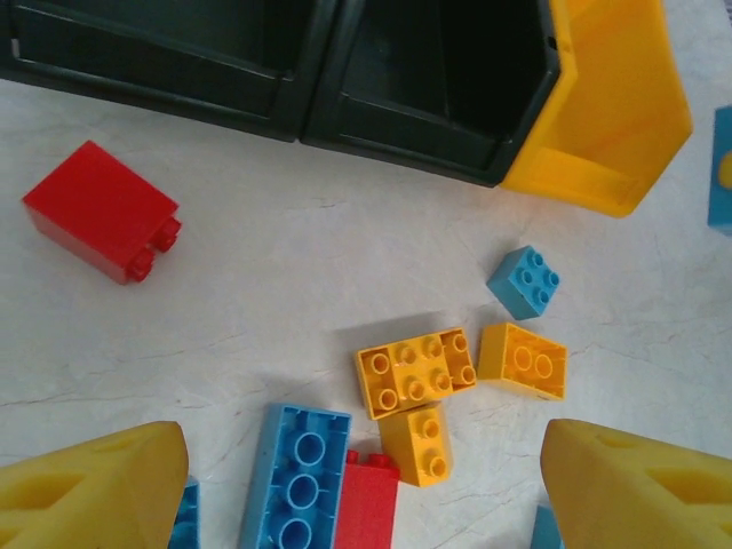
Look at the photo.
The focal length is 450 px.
Picture-wise, does getting the yellow bin at (613, 122) to the small blue brick at (189, 523) require moving it down or up?
=> down
Does shifting the gripper leftward increase its distance from the small blue brick at (189, 523)? Reply YES or NO.
=> NO
From the camera's view, to reach the red lego at (93, 206), which way must the yellow bin at (613, 122) travel horizontally?
=> left
Is the yellow bin at (613, 122) down or up from the red lego at (93, 206) as it appears in the image?
=> up
Relative to where the red lego at (93, 206) is, is the yellow bin at (613, 122) farther from the lens or closer to it?
=> farther
